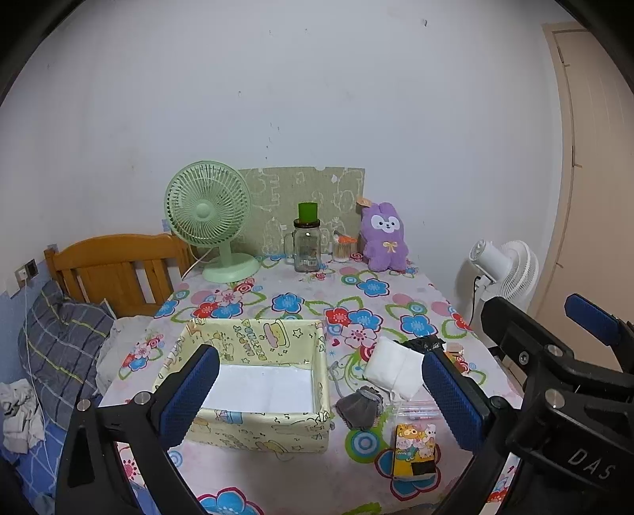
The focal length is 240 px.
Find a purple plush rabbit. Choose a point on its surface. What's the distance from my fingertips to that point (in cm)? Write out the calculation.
Where the fingertips would meet: at (319, 340), depth ~ 13.1 cm
Purple plush rabbit: at (384, 238), depth ~ 68.5 cm
Forward = object depth - fingertip depth = 68.5 - 13.1 = 55.4 cm
Right of the fingertips ~ 19.0 cm
Down from the fingertips ~ -14.7 cm
Distance = sqrt(forward**2 + right**2 + down**2) = sqrt(55.4**2 + 19.0**2 + (-14.7)**2) = 60.4 cm
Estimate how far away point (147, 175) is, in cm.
62.7
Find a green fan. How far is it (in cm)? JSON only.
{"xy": [210, 218], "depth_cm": 50.9}
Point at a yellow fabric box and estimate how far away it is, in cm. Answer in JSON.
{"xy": [258, 380], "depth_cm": 33.7}
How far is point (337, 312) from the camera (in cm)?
51.9
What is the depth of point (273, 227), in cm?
77.3
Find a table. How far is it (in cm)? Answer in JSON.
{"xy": [301, 475], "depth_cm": 21.5}
